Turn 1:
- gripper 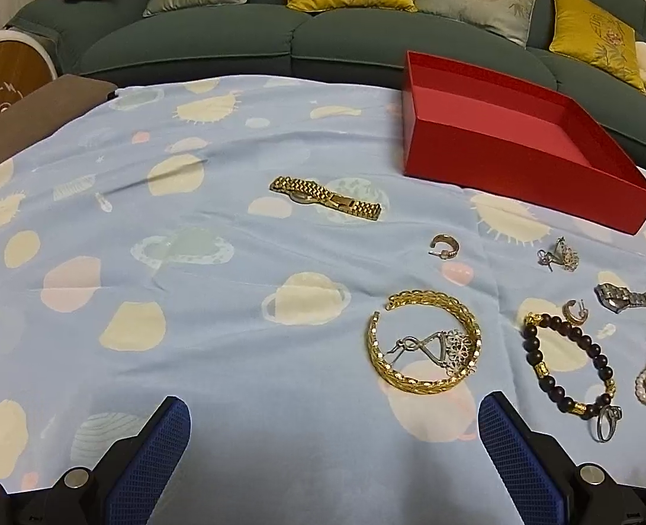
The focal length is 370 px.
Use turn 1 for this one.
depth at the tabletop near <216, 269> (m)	0.20
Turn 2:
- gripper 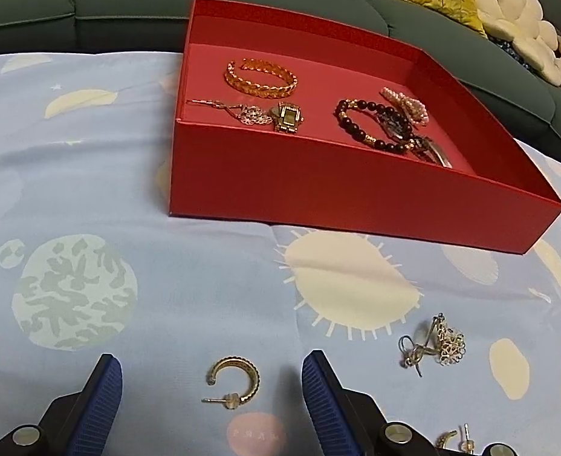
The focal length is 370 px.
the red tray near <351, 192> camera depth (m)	0.17
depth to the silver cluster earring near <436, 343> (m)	0.15
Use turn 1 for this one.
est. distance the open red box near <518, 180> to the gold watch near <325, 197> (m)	0.15
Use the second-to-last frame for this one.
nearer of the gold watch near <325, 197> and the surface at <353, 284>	surface at <353, 284>
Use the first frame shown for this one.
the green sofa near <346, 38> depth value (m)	0.79
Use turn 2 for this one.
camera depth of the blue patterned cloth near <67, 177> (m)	0.16
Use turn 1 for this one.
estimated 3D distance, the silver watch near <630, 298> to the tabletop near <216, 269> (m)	0.28
